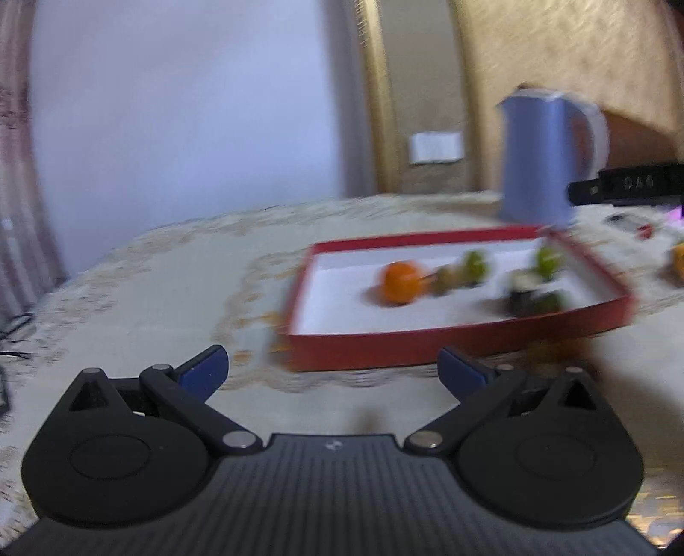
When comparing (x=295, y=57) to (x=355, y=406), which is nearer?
(x=355, y=406)

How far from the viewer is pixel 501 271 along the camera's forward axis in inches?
12.88

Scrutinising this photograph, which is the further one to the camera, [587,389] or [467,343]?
[467,343]

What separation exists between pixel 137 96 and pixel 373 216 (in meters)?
0.881

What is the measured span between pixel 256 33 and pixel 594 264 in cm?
105.0

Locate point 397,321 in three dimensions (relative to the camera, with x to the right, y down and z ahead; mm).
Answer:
(56, 45, 274)

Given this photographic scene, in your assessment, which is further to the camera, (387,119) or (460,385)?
(387,119)

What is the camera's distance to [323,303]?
0.316 m

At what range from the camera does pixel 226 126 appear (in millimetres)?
889

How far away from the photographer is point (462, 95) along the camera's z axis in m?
0.875

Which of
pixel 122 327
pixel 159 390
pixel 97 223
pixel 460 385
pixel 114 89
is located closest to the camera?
pixel 159 390

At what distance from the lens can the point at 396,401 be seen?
0.193m

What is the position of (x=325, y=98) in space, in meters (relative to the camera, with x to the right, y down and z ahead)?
(-0.023, -0.543, 0.908)

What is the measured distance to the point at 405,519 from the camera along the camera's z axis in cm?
4.0

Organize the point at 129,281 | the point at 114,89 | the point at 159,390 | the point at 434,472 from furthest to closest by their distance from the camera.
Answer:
the point at 114,89 → the point at 129,281 → the point at 159,390 → the point at 434,472

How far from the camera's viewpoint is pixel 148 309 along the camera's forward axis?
1.123 feet

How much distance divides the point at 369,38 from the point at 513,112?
0.578 meters

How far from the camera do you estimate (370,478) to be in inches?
1.95

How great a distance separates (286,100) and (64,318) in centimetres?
85.3

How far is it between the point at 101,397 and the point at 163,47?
1.124 meters

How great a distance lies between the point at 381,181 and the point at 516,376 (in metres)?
0.907

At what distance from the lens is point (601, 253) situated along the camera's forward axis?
337 millimetres

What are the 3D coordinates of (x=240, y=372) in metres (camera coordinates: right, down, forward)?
(-0.072, 0.079, 0.232)
